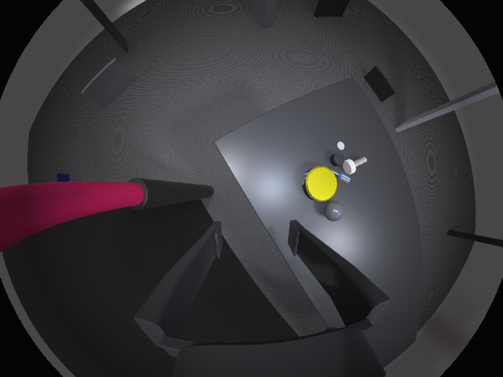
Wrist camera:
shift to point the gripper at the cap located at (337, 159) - 22.4 cm to the right, 5.7 cm up
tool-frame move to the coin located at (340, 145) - 25.2 cm to the right, 9.5 cm up, 27.1 cm forward
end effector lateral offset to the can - 16.4 cm to the right
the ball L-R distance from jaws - 19.7 cm to the right
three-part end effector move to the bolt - 25.8 cm to the right, 4.6 cm up, 22.3 cm forward
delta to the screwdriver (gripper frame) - 23.9 cm to the right, 1.5 cm up, 24.0 cm forward
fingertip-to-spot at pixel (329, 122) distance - 39.9 cm
